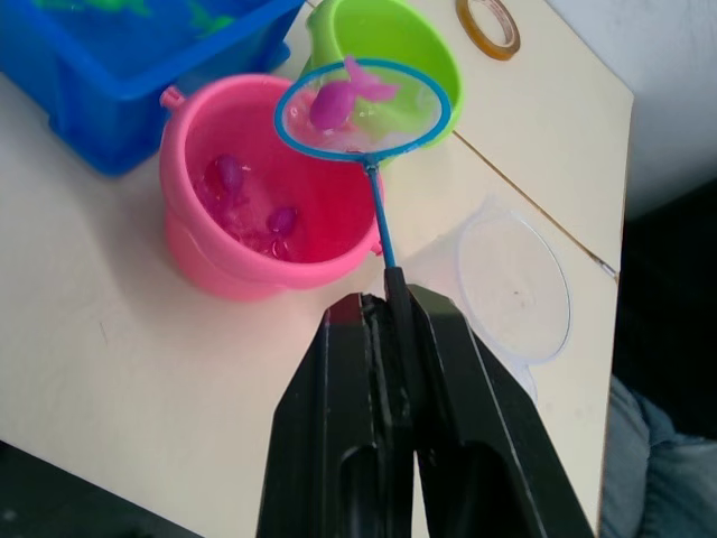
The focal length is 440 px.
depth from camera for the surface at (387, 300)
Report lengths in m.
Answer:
0.088 metres, roughly.
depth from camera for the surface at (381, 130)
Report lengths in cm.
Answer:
I'd estimate 19.0 centimetres.
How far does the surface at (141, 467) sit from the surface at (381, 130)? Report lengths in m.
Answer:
About 0.198 metres, straight-line.
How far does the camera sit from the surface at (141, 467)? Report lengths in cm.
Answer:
The surface at (141, 467) sits about 21.4 centimetres away.
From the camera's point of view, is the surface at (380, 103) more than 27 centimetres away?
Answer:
no
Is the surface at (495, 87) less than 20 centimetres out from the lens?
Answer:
no
